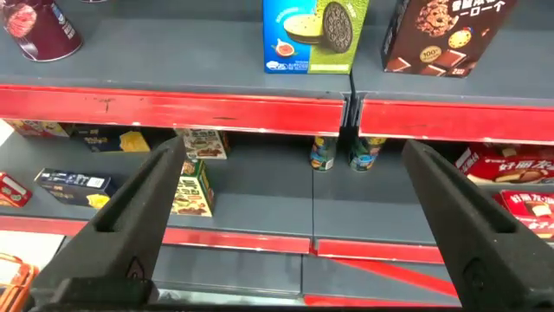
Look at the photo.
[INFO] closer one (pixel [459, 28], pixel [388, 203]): Pixel [459, 28].
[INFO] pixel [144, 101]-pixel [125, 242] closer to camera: Pixel [125, 242].
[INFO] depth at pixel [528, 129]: 27.3 cm.
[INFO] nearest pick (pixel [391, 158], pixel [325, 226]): Pixel [325, 226].
